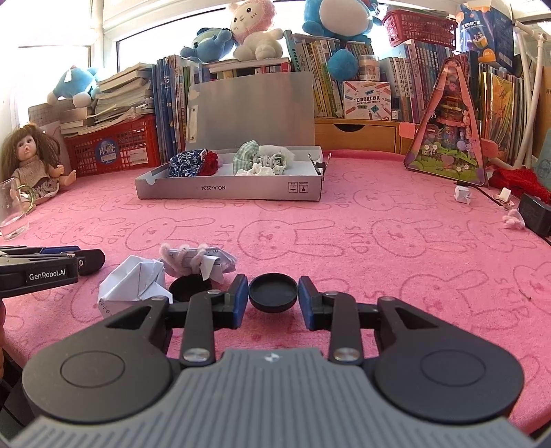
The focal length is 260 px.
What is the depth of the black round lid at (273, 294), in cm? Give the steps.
Real size ≈ 2.5 cm
Edge pixels: (273, 273), (273, 313)
Size in pixels = 313 − 273 = 40 px
Distance = focal length × real size / size in pixels = 260 × 2.5 / 40 = 16.2 cm
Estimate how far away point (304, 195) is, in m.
0.331
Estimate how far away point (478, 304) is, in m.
0.142
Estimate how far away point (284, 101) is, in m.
0.542
